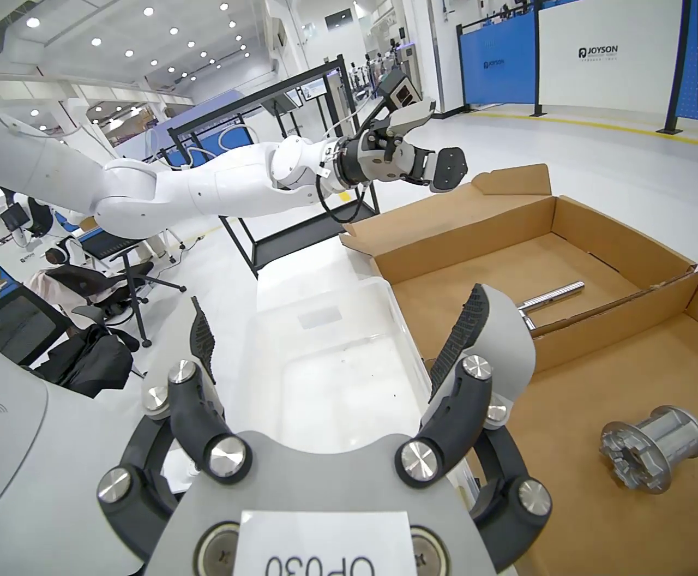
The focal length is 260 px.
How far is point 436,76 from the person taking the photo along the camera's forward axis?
3479 millimetres

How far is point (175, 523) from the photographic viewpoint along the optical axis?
5.0cm

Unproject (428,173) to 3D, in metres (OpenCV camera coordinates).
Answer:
(0.123, -0.143, 0.344)

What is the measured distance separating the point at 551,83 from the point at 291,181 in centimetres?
392.3

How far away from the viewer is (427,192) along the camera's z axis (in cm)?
231.3

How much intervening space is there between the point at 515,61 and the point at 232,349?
169.35 inches

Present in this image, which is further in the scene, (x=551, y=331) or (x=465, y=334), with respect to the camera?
(x=551, y=331)

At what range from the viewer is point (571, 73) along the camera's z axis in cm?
242.6

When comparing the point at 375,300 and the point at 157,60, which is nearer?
the point at 375,300

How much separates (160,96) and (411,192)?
18.053 feet

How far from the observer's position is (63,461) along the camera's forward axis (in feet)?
0.790

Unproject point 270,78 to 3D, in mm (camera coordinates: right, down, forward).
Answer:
(-1244, -3901, 4964)

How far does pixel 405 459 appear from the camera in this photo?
0.056 m

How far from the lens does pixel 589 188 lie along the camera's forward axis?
5.260ft

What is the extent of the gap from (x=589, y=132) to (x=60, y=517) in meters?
3.585

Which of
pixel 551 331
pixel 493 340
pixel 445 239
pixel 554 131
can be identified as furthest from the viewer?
pixel 554 131

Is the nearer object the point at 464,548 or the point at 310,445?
the point at 464,548

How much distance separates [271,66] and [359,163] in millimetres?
6336

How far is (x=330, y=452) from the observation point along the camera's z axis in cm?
29.3

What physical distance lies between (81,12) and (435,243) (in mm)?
5775

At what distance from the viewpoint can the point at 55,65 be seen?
3.818 m

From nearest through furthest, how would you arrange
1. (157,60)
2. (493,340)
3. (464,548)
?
(464,548), (493,340), (157,60)

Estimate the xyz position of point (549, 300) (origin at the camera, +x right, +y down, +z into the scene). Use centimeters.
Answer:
(28.3, 2.5, 33.6)
